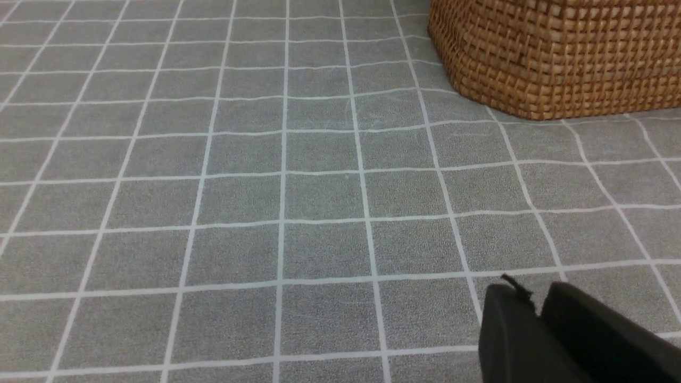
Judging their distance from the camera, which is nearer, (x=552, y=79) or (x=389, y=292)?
(x=389, y=292)

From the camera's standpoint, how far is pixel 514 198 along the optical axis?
0.279m

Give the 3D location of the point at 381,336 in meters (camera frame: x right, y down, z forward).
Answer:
(0.017, 0.062, 0.215)

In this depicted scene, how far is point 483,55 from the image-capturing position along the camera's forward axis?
0.318 metres

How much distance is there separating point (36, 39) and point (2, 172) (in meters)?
0.165

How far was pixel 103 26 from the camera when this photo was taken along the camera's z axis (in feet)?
1.335

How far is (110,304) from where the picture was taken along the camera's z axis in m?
0.223

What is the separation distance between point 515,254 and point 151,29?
34.1 centimetres

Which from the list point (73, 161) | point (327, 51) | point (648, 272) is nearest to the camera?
point (648, 272)

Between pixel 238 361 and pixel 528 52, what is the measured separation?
0.245 m

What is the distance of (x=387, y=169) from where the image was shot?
292 mm

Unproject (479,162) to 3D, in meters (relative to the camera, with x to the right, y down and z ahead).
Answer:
(0.085, -0.022, 0.299)

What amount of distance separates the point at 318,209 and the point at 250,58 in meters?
0.169

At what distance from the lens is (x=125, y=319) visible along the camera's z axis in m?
0.217

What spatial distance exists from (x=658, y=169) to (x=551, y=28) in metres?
0.111

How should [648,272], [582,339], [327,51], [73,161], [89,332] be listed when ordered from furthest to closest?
[327,51]
[73,161]
[648,272]
[89,332]
[582,339]

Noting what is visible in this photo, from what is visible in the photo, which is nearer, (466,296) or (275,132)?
(466,296)

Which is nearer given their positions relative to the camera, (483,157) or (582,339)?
(582,339)

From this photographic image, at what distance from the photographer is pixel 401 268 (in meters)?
0.241

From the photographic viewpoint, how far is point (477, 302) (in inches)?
9.03

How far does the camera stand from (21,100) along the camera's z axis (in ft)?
1.085

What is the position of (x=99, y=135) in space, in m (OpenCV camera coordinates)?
(-0.154, -0.040, 0.307)

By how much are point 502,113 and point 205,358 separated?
0.248 meters
